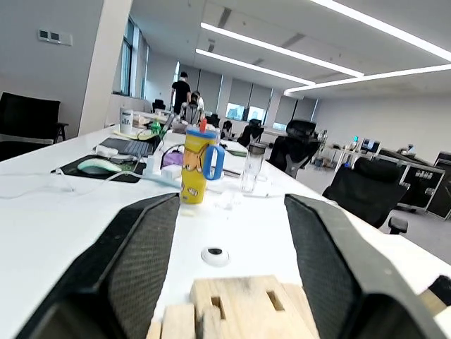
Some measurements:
(1) Along whichever side is longest, how long is the yellow cup? In centimetres, please.
Solution: 20.7 cm
(2) depth from camera for the yellow cup
In centimetres, please.
Solution: 56.3 cm
